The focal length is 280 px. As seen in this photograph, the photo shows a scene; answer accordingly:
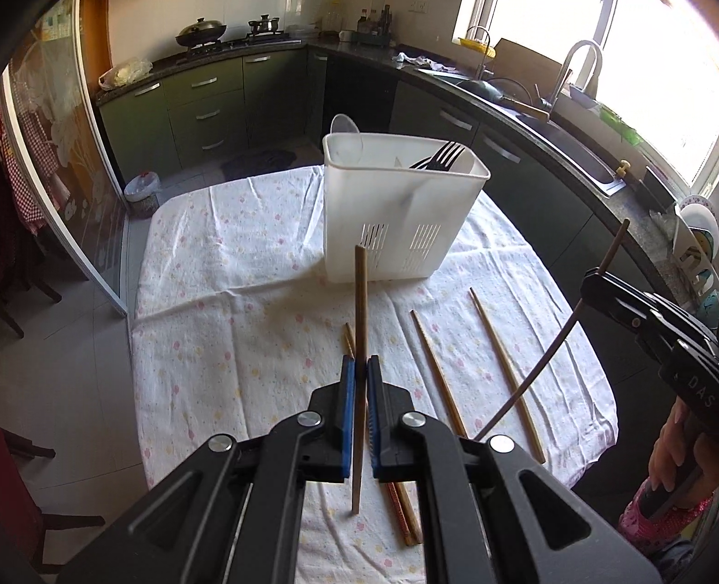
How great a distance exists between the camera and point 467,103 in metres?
0.64

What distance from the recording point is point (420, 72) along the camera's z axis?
797 mm

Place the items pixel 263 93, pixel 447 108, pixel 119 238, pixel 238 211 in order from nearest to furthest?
pixel 238 211 < pixel 447 108 < pixel 119 238 < pixel 263 93

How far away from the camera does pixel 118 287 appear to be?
3.137 ft

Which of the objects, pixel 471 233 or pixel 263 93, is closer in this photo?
pixel 471 233

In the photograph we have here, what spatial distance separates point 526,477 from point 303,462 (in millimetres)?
61

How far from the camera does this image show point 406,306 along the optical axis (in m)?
0.31

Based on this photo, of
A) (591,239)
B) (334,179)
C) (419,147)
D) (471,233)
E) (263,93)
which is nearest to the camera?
(334,179)

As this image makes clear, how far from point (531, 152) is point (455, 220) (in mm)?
530

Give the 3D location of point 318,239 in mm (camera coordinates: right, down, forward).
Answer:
(-53, -68, 359)

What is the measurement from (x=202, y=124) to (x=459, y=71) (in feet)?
4.73

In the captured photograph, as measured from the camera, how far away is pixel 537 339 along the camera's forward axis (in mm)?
314

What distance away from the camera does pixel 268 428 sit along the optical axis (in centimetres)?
22.6

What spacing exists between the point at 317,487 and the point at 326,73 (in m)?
1.66

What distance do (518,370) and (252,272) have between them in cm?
33.8

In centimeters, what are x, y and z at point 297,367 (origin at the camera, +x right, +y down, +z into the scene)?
(-6.1, 7.3, 26.4)

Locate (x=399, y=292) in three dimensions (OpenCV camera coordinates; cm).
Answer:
(4.6, 0.1, 32.5)

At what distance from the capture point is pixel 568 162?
508mm

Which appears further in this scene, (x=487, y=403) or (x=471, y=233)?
(x=471, y=233)

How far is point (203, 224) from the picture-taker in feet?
1.17

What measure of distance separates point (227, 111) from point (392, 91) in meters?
1.06

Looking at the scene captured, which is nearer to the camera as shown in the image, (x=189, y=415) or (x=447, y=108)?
(x=189, y=415)

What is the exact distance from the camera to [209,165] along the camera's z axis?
1537 millimetres
